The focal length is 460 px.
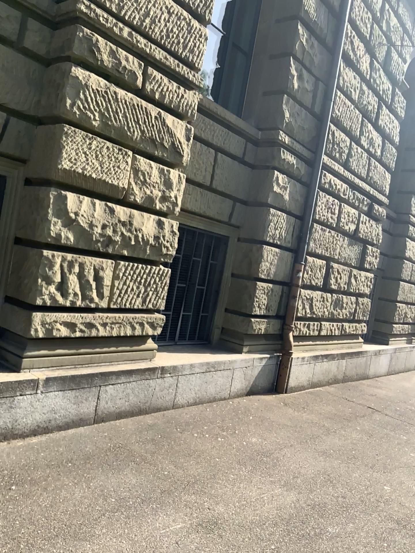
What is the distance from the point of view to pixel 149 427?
171 inches

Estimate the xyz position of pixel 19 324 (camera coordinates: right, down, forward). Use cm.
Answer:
(-156, 45, 387)

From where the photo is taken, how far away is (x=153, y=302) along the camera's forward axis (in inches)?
190

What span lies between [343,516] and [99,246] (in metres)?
2.95

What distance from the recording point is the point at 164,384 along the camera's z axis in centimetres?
486

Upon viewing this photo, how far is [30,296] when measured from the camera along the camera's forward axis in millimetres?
3900

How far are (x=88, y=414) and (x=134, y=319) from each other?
38.6 inches

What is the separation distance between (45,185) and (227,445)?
2.85 metres

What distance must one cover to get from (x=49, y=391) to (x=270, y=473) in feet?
6.54

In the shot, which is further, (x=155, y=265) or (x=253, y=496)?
(x=155, y=265)

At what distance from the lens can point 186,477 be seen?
3.54 metres

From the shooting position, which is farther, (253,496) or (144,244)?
(144,244)

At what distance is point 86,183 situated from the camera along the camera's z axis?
13.0 feet

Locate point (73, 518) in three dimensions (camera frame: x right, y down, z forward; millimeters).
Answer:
(-787, 1466, 2738)

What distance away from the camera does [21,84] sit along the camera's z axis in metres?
3.78

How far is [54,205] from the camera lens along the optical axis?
3812 mm

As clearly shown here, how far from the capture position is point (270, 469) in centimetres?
408

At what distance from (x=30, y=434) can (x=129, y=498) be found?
114 centimetres

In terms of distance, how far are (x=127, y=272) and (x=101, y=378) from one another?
39.8 inches

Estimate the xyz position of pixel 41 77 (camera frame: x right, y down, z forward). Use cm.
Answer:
(-138, -161, 387)
